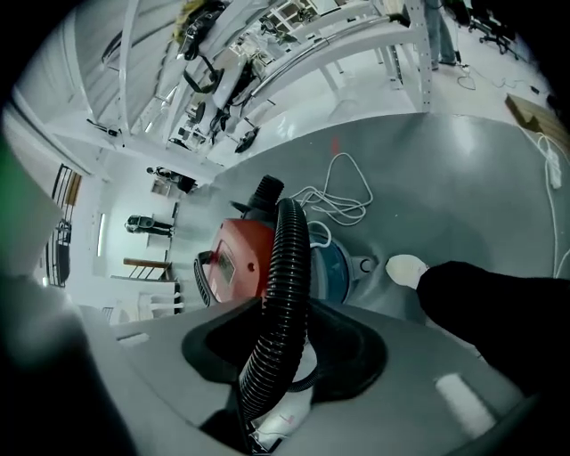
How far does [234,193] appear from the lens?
1.13 m

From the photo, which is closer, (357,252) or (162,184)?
(357,252)

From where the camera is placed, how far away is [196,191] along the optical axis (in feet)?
7.26

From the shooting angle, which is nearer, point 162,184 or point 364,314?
point 364,314

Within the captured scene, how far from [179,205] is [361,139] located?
15.183ft

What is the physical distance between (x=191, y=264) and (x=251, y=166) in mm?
1601

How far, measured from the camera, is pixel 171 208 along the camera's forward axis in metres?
3.62

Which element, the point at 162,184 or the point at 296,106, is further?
the point at 162,184

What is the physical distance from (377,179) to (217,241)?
0.58m

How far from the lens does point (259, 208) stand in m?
0.26

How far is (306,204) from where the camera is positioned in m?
0.64

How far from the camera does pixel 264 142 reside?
3.882ft

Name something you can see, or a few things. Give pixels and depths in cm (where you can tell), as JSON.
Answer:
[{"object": "vacuum", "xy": [240, 257], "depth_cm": 18.5}, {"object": "hose", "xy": [290, 266]}]

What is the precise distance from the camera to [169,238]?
11.434ft

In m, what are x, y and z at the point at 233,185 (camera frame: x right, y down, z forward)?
(-0.479, -0.433, 1.177)

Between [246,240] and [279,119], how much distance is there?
1.49 metres

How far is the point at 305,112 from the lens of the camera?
3.016ft

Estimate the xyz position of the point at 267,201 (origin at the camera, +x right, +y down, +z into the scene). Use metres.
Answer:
(-0.035, -0.060, 0.263)
